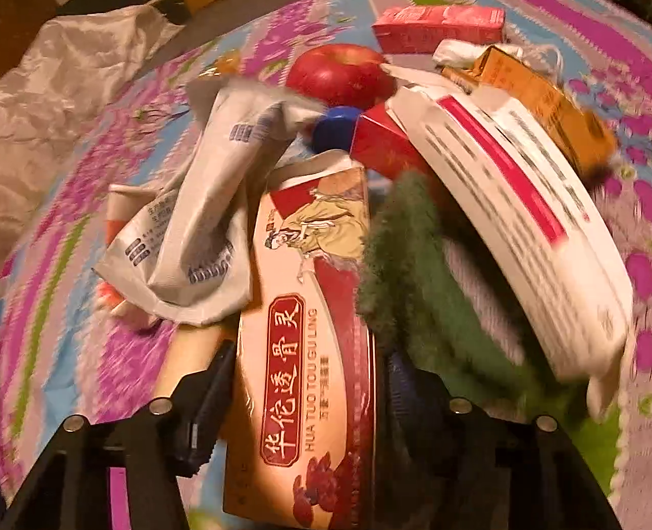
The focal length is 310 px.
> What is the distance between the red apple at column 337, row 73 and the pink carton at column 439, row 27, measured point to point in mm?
147 millimetres or so.
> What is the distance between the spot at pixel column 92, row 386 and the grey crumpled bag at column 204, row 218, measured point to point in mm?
171 millimetres or so.
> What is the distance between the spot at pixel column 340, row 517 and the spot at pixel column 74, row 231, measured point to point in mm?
435 millimetres or so.
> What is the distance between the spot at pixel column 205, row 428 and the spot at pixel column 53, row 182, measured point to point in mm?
835 millimetres or so.
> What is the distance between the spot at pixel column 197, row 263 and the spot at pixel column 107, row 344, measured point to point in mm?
134 millimetres or so.
